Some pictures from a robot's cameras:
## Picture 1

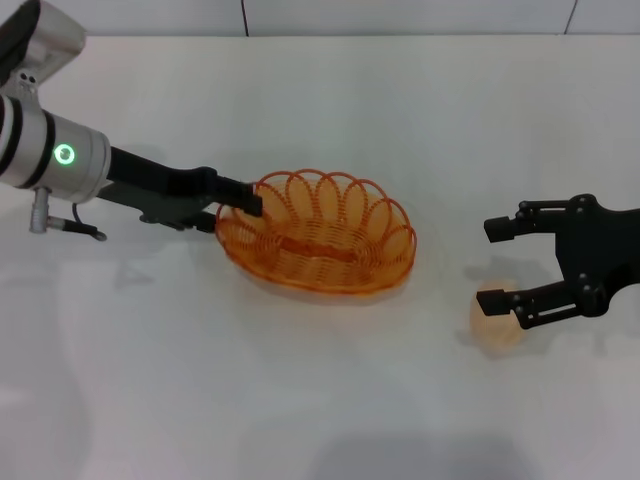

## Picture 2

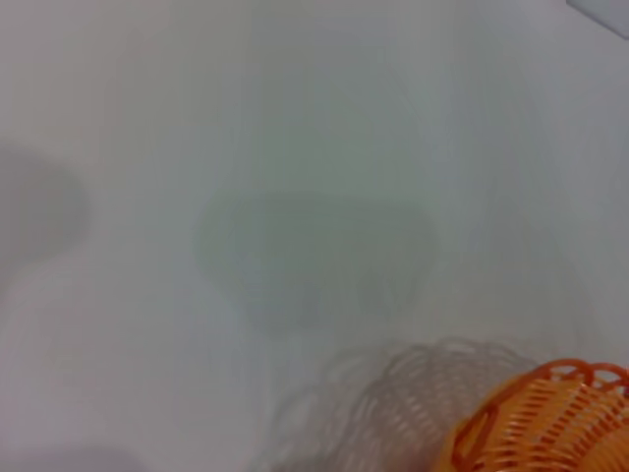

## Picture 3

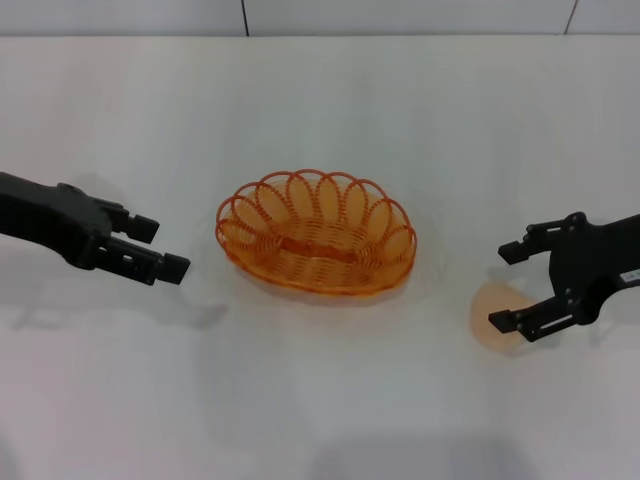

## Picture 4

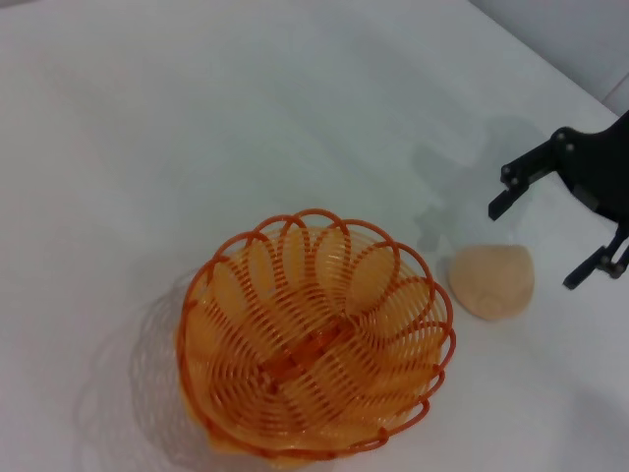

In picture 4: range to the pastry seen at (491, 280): 43.3cm
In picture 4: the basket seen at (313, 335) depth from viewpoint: 35.1cm
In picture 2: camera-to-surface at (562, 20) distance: 41.9cm
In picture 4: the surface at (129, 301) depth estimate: 33.1cm
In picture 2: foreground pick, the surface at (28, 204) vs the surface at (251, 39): The surface at (28, 204)
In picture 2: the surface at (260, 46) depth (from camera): 24.0cm
